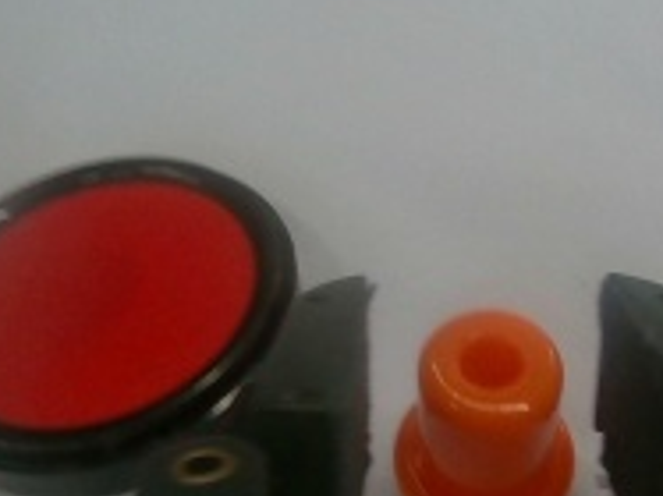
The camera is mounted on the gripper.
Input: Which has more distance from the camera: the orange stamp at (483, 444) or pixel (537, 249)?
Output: Pixel (537, 249) lies farther out.
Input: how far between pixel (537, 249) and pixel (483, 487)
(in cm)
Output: Roughly 7.3 cm in a straight line.
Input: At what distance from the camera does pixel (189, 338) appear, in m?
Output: It's roughly 0.131 m from the lens.
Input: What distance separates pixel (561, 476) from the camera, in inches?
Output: 3.5 in or so.
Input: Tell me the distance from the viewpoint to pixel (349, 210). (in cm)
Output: The depth is 16.3 cm.
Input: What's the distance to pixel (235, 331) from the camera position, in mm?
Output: 130 mm or so.
